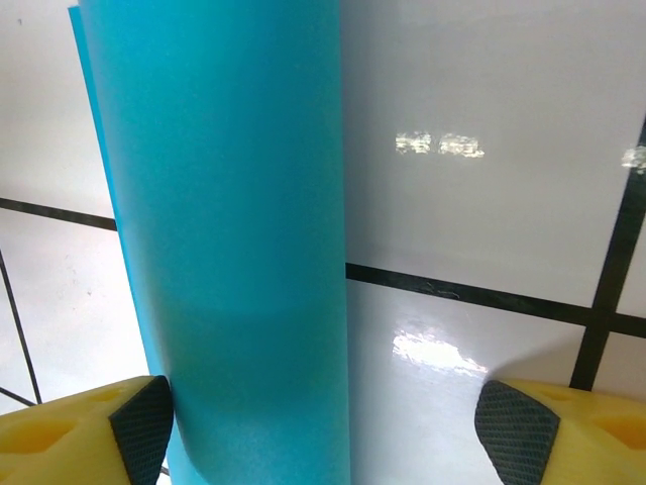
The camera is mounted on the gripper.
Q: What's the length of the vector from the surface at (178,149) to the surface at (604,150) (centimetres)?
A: Around 6.8 cm.
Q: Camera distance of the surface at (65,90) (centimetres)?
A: Around 10.9 cm.
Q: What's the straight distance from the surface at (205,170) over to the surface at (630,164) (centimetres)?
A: Around 6.8 cm.
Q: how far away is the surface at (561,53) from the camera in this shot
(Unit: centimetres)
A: Around 6.2 cm.
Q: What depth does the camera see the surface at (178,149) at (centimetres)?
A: Around 6.2 cm.
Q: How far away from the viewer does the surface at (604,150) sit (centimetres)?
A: Around 6.4 cm.
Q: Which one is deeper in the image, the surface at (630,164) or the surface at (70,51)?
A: The surface at (70,51).
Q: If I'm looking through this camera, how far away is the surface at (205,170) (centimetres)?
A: Around 6.3 cm.
